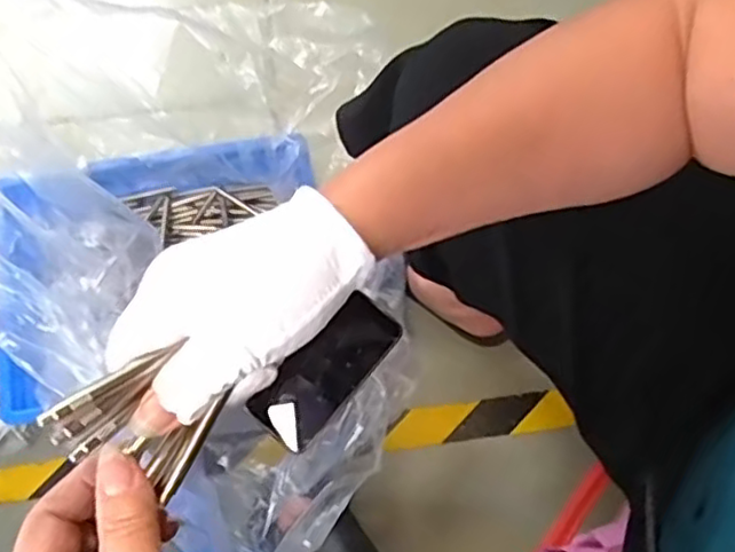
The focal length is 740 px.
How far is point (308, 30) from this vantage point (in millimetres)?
734

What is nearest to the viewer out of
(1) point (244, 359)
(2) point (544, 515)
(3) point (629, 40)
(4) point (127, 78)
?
(1) point (244, 359)

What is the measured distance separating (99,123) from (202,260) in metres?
0.494

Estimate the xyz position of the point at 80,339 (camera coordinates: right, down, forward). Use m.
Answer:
(-0.223, 0.049, 0.574)

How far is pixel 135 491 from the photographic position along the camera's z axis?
29.4cm

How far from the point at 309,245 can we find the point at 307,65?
484mm

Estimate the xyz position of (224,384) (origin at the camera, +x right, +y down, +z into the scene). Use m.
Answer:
(-0.058, 0.044, 0.301)

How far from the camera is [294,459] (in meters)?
0.716

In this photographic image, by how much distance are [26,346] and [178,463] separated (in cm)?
29.4

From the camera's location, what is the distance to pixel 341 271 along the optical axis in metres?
0.303

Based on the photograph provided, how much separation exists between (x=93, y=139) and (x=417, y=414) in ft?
1.493

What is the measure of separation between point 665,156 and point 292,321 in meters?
0.210

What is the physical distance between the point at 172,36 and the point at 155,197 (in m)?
0.215

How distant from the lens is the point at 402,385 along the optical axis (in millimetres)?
758

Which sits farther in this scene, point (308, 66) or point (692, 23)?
point (308, 66)

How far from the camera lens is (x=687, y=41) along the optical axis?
0.341 m

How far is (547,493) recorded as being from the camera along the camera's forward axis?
797mm

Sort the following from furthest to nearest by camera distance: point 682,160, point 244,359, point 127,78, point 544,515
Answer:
point 544,515 → point 127,78 → point 682,160 → point 244,359

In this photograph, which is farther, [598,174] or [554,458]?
[554,458]

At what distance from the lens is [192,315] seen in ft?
1.001

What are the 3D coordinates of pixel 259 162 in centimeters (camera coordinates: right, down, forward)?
(-11.3, -11.8, 76.7)

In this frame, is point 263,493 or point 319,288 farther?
point 263,493

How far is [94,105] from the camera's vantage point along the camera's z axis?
2.386 ft
